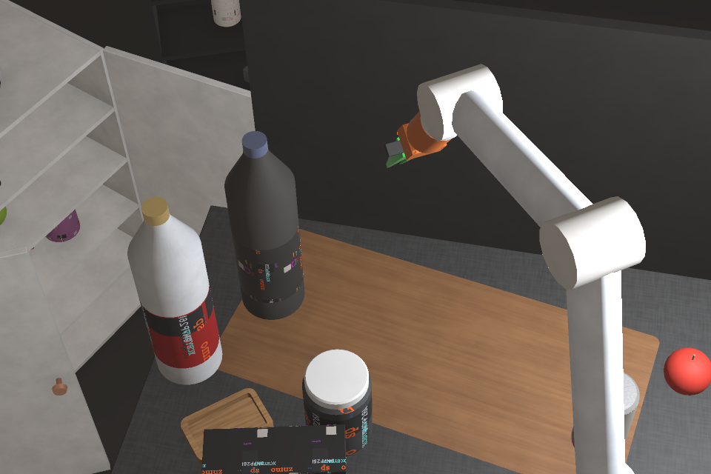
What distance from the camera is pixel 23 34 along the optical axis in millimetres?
2179

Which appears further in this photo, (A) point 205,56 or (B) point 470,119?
(A) point 205,56

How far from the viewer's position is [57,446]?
90.75 inches

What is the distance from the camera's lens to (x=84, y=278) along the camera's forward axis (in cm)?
254.6

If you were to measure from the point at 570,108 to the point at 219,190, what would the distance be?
81.9 cm

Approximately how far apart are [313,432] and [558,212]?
0.446m

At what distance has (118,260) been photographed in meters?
2.577

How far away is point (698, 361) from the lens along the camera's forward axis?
1.471 meters

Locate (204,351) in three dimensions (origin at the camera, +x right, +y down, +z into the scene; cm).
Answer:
(-19.4, 14.7, 148.6)

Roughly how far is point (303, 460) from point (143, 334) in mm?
1356

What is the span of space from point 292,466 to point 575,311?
414 mm

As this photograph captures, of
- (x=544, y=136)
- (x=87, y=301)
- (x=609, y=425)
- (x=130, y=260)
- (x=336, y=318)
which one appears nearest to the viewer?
(x=609, y=425)

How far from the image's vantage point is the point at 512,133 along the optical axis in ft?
3.951

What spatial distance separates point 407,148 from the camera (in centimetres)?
144.8

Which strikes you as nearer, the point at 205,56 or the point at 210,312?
the point at 210,312

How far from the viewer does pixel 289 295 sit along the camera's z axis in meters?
1.561

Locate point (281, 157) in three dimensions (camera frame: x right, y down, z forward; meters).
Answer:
(-0.129, -0.138, 2.010)

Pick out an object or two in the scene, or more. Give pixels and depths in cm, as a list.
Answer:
- bottle (265, 230): 144.0 cm
